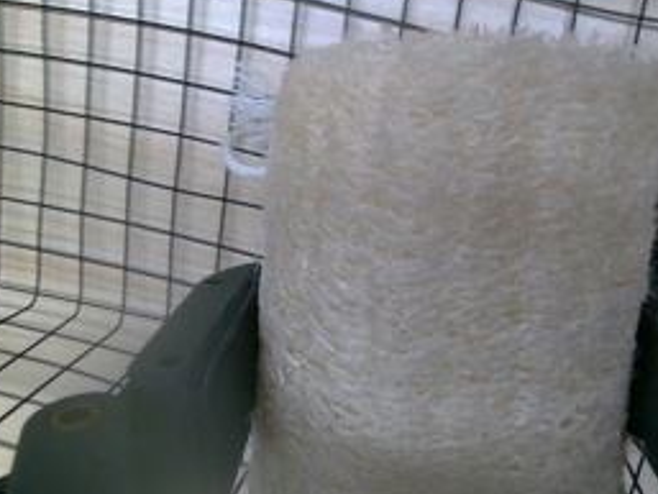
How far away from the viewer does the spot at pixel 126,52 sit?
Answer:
14.7 centimeters
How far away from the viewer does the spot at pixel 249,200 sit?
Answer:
14.7 centimeters
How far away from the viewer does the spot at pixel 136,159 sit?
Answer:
15.3 centimeters
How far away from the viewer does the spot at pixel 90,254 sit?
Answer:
16.3 centimeters
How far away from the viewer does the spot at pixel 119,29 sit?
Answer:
14.6 centimeters
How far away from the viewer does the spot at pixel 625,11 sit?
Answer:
11.7 centimeters
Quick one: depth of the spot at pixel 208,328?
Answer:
7.9 centimeters
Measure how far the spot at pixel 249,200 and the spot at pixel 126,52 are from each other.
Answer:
4.8 centimeters
